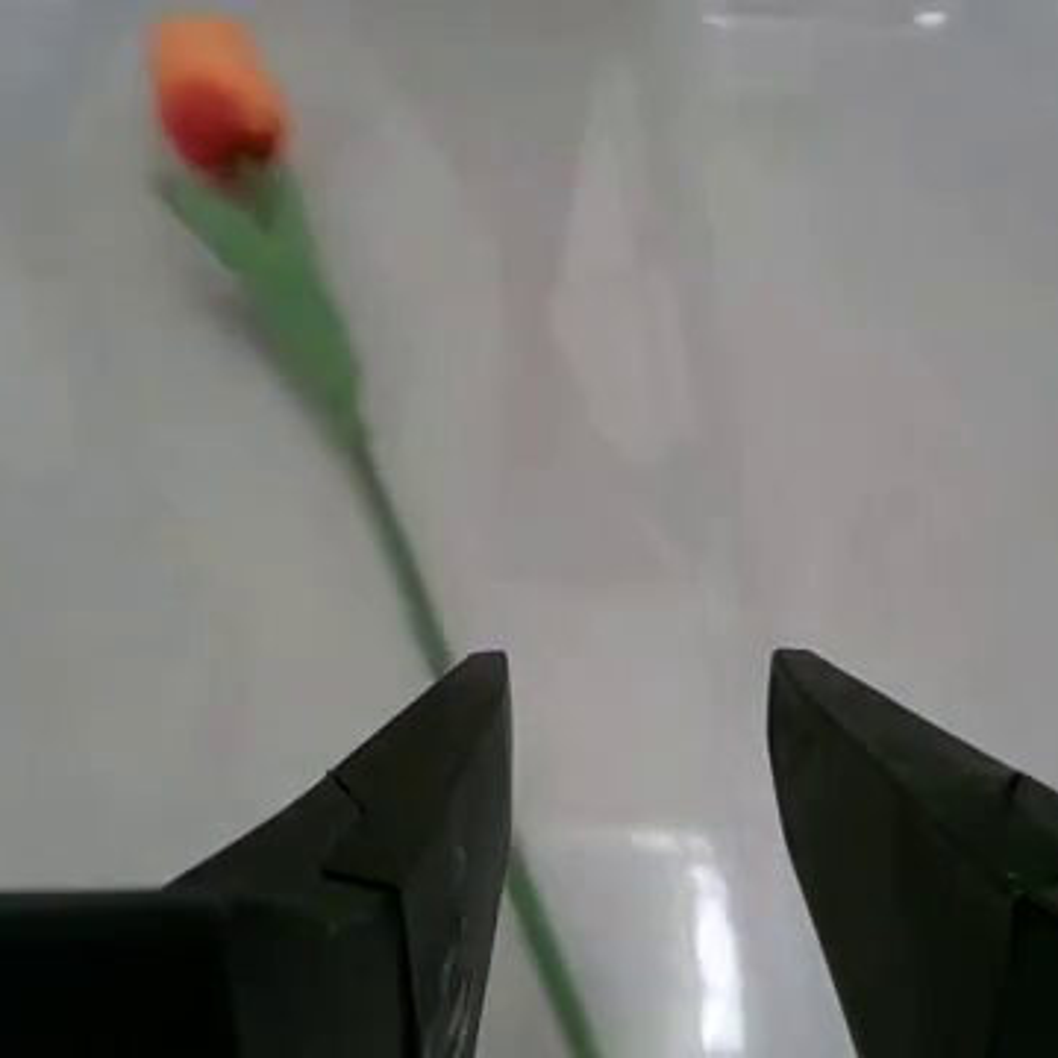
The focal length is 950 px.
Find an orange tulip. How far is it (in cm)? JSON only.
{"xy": [216, 86], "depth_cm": 25.8}
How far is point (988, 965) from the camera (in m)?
0.061
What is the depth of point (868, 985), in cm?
7.9
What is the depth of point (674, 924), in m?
0.189
